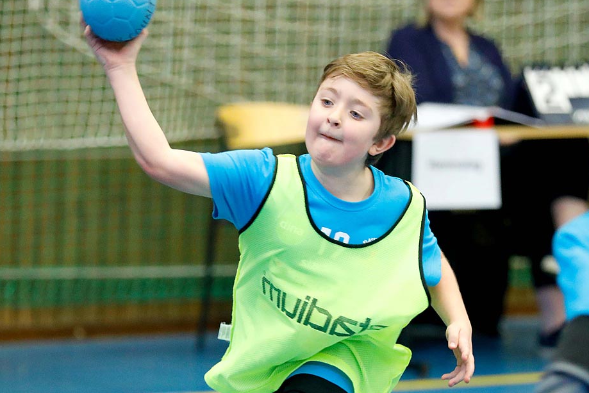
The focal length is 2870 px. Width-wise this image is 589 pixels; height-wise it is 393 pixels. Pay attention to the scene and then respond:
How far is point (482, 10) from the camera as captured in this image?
517 inches

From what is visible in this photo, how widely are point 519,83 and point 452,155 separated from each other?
45.2 inches

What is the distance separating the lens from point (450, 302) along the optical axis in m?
5.48

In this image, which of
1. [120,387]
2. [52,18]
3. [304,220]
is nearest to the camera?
[304,220]

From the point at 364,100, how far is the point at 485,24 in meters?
10.6

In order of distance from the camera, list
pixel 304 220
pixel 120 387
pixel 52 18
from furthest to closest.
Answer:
pixel 52 18
pixel 120 387
pixel 304 220

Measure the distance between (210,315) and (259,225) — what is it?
32.8 ft

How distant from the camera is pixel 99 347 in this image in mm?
13996

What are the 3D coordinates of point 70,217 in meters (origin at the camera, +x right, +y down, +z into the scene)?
(-1.14, 0.11, 14.68)

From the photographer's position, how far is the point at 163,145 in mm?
5117

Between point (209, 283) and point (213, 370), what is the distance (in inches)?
321

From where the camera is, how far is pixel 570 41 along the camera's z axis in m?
16.0

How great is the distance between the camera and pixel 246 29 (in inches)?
582

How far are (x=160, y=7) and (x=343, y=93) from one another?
8909 millimetres

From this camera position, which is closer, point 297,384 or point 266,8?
point 297,384

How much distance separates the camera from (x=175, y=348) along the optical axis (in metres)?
13.9

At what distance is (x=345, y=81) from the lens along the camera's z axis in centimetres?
543

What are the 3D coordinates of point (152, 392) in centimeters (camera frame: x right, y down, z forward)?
(-56, 77, 1130)

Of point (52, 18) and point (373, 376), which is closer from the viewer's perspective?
point (373, 376)

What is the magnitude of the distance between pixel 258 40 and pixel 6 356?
258 cm

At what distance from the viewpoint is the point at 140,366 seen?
12.7 meters

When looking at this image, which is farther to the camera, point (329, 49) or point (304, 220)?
point (329, 49)

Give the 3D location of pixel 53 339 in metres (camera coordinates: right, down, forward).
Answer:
(-1.21, 0.72, 14.37)
